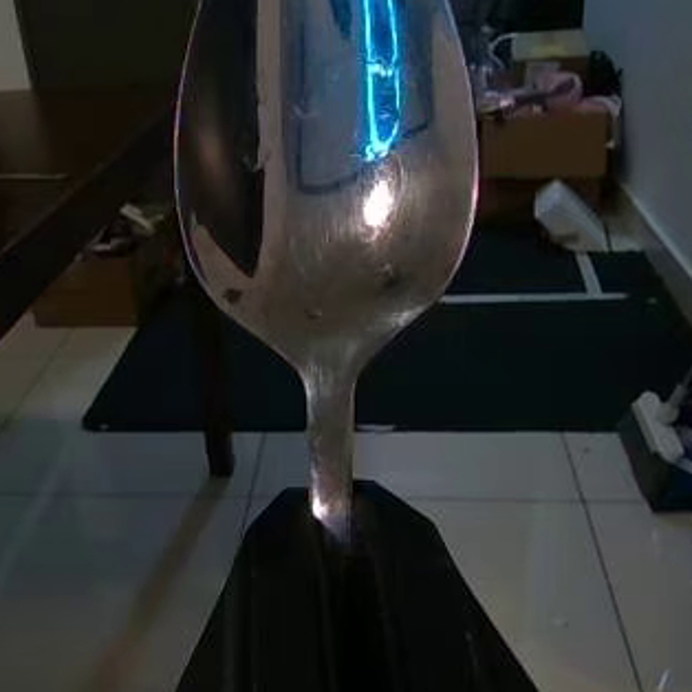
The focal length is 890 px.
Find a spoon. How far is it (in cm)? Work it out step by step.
Location: (327, 98)
Endpoints: (179, 207), (474, 207)
Apparent size = 474 - 179 = 295 px
Actual size ~ 4.0 cm
Depth = focal length * actual size / apparent size = 890 * 4.0 / 295 = 12.1 cm
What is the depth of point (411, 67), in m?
0.111
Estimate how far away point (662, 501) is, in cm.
149.6
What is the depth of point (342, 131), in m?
0.111
